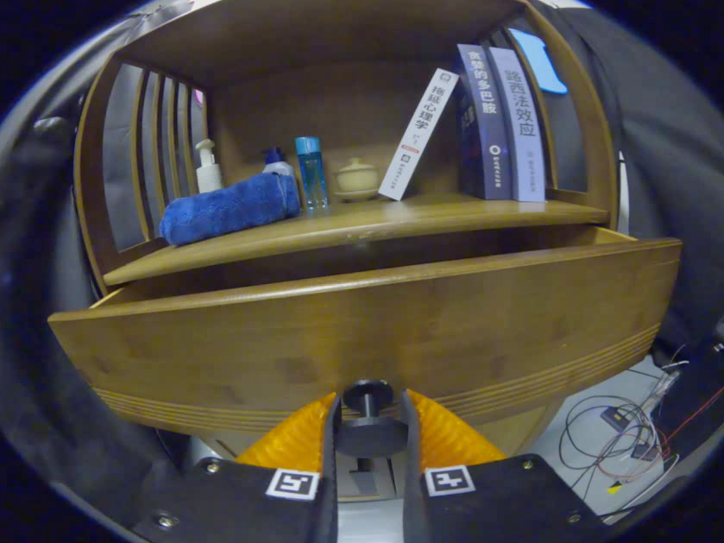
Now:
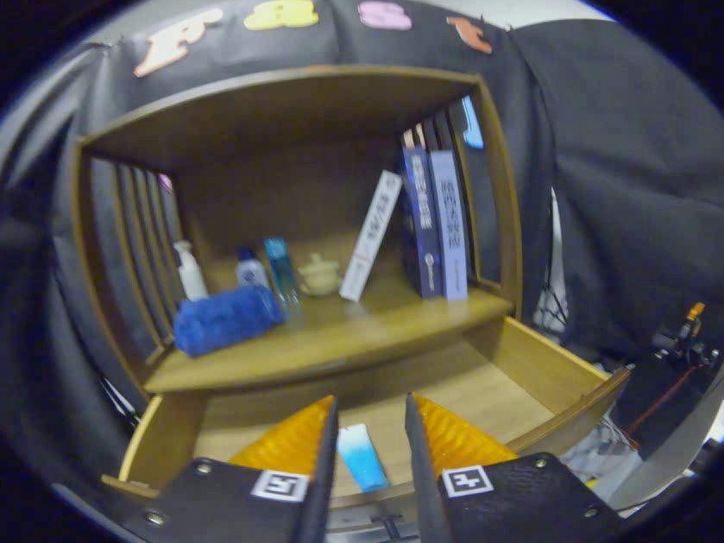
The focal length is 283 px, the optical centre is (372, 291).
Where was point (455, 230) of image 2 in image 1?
[527, 117]
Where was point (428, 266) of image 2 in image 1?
[493, 158]
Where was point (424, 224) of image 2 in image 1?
[488, 111]
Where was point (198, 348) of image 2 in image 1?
[185, 233]
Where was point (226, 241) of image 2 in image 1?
[256, 149]
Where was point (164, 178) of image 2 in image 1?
[197, 92]
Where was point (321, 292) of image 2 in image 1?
[357, 193]
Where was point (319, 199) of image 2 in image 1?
[366, 109]
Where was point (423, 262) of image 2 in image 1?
[487, 154]
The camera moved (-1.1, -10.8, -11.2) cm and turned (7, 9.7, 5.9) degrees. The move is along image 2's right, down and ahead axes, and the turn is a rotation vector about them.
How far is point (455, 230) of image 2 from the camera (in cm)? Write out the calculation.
In image 1: (527, 117)
Lens distortion: too large to triangulate
Depth by eye ~ 39.0 cm
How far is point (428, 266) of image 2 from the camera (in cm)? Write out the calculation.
In image 1: (493, 158)
Lens distortion: too large to triangulate
Depth by eye ~ 43.2 cm
